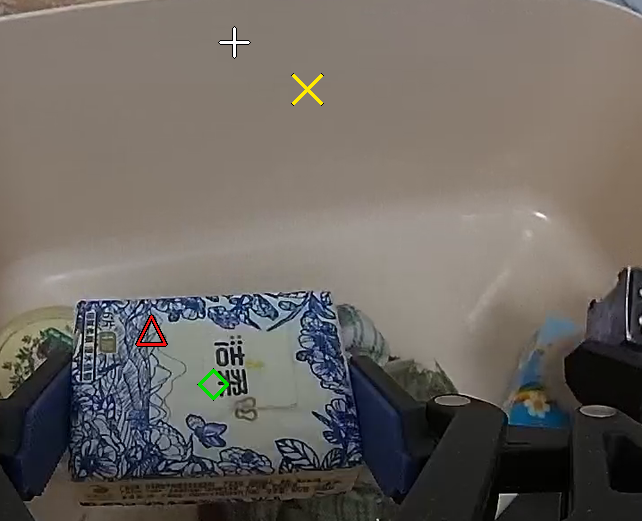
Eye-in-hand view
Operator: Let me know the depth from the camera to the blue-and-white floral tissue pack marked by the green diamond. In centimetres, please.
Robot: Along the camera's viewing axis, the blue-and-white floral tissue pack marked by the green diamond is 13.4 centimeters out.
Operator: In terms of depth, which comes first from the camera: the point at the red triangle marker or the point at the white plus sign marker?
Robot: Of the point at the red triangle marker and the point at the white plus sign marker, the camera is closer to the point at the red triangle marker.
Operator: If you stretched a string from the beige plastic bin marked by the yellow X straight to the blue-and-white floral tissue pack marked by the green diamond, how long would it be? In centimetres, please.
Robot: A straight line from the beige plastic bin marked by the yellow X to the blue-and-white floral tissue pack marked by the green diamond would be 13.8 centimeters long.
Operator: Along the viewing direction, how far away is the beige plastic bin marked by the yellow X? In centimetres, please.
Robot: The photo places the beige plastic bin marked by the yellow X at a depth of 23.9 centimeters.
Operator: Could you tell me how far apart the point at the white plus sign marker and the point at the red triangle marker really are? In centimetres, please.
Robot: Taking depth into account, the point at the white plus sign marker and the point at the red triangle marker are 11.6 centimeters apart.
